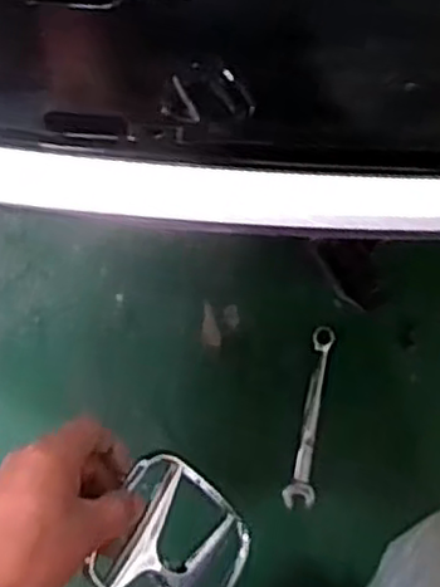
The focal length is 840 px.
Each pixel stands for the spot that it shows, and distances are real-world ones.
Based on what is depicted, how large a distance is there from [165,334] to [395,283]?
0.24m

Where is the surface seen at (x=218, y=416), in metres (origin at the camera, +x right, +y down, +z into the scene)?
(-0.003, 0.123, 0.877)

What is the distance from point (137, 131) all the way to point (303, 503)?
55.4cm

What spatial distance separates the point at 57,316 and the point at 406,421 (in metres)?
0.37

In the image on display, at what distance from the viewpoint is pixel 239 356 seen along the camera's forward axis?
34.96 inches

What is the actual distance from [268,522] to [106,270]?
0.984ft

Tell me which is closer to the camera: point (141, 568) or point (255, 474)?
point (141, 568)

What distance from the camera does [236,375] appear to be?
88.5 centimetres

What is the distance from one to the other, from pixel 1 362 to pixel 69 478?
1.305 ft

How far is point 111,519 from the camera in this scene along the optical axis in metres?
0.51

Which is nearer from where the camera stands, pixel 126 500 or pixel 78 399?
pixel 126 500

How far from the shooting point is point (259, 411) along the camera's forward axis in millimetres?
877

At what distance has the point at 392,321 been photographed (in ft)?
2.90

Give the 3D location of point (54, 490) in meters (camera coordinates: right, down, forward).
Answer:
(-0.093, 0.110, 0.486)

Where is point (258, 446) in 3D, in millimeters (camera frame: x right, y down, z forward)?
(37, 150, 869)

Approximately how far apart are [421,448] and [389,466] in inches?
1.56

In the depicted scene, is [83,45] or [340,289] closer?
[83,45]

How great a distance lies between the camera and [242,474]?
0.86 meters

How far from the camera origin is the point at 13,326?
88.1 centimetres

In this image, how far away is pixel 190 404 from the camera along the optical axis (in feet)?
2.88

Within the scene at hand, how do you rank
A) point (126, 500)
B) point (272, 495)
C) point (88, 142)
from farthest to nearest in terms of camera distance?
point (272, 495), point (126, 500), point (88, 142)

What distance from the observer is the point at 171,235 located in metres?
0.90

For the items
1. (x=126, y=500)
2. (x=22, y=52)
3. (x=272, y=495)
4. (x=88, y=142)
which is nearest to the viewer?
(x=88, y=142)
